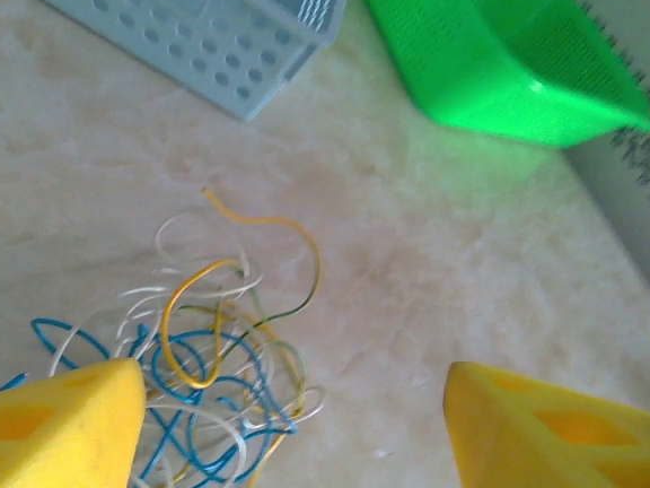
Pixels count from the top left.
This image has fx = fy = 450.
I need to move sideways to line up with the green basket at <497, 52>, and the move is 14.8cm right.
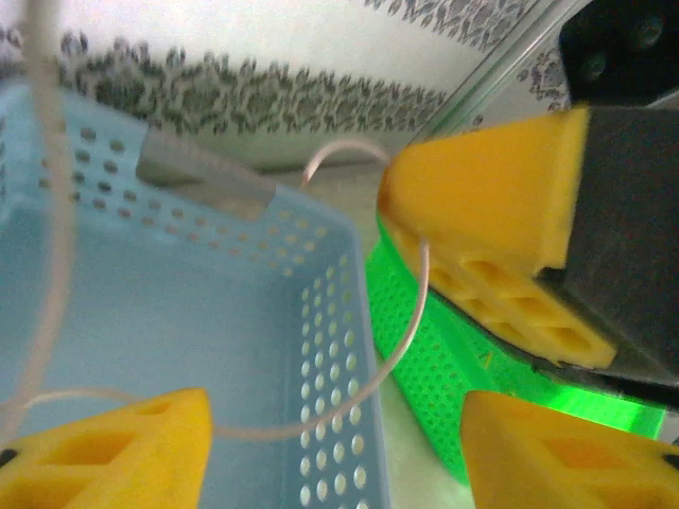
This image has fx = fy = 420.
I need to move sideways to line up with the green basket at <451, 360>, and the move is 7.7cm right.
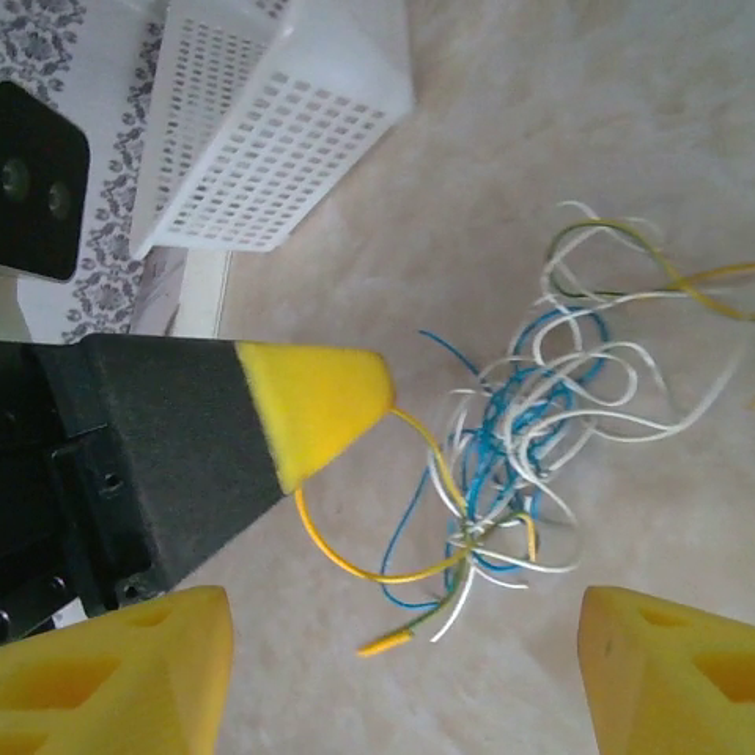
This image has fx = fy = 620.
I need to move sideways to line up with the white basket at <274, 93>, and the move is 6.9cm left.
